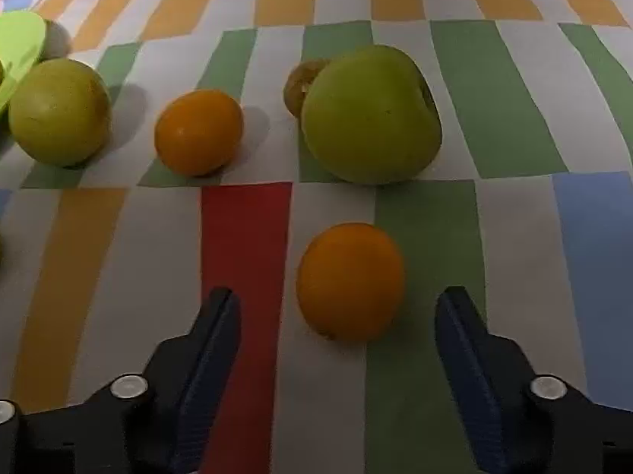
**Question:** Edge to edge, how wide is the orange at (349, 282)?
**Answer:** ~3.1 centimeters.

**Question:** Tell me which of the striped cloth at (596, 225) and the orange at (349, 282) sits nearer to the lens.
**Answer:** The orange.

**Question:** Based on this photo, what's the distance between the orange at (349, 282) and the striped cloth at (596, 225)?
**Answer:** ~9.9 centimeters.

